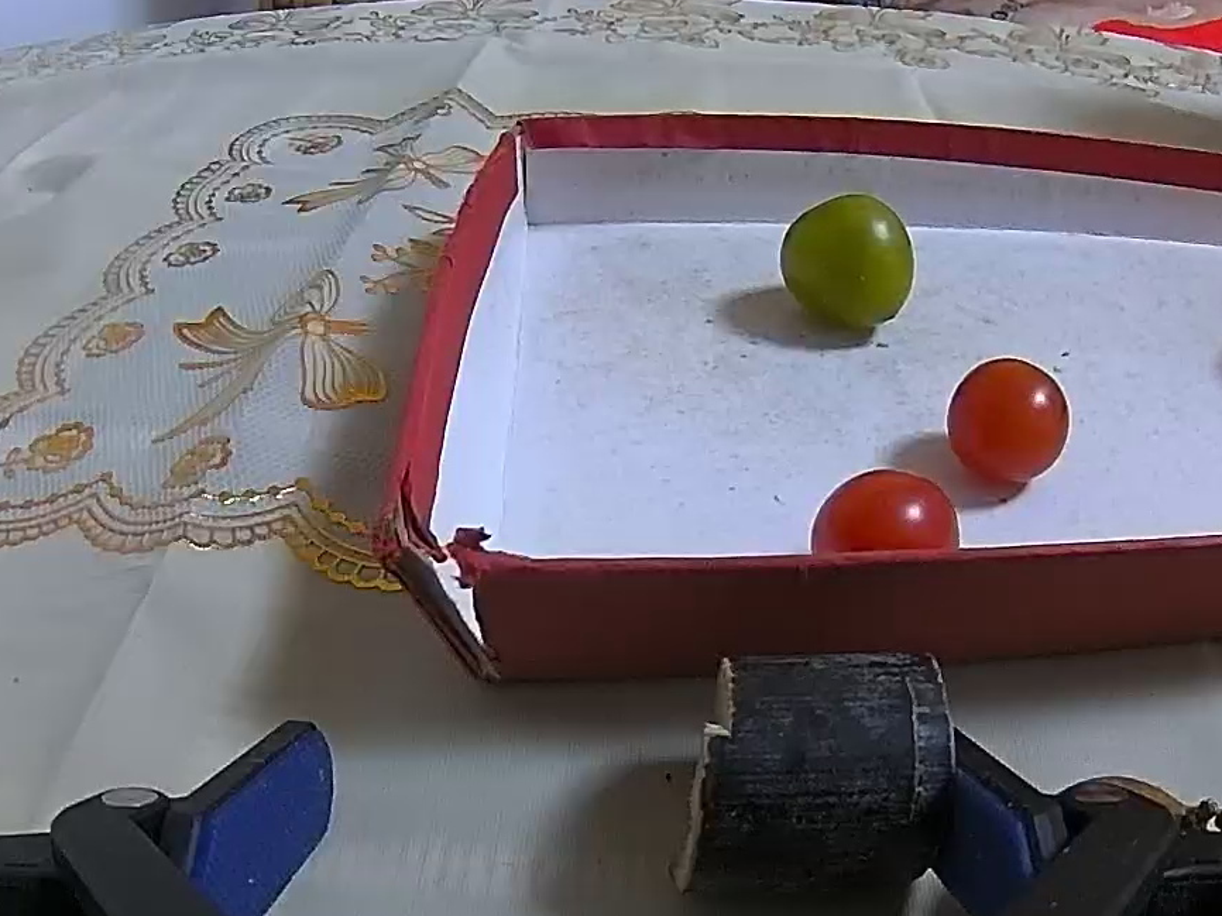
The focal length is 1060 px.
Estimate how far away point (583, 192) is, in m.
0.309
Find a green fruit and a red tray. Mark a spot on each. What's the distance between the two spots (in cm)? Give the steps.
Green fruit: at (848, 256), depth ≈ 25.3 cm
Red tray: at (628, 421), depth ≈ 23.6 cm
Difference across the image ≈ 6.9 cm
Depth difference = 25.3 - 23.6 = 1.7 cm
Straight-line distance = sqrt(difference across the image^2 + depth difference^2) = sqrt(6.9^2 + 1.7^2) = 7.1 cm
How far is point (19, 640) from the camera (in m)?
0.180
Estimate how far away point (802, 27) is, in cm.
54.8
